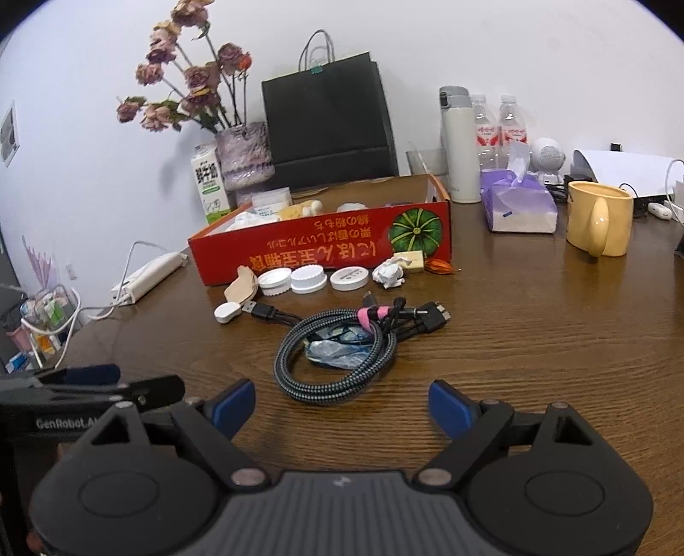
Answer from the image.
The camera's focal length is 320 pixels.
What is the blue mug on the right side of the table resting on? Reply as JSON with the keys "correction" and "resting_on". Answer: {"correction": "The mug is yellow, not blue.", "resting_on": "table"}
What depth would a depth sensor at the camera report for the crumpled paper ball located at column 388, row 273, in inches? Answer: About 11.7 inches
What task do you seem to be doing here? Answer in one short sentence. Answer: I seem to be reaching for the coiled cable on the table to pick it up.
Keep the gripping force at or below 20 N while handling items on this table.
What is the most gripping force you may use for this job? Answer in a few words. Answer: 20 N at most
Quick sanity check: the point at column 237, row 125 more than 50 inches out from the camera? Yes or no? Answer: No
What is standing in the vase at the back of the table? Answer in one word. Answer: Flowers
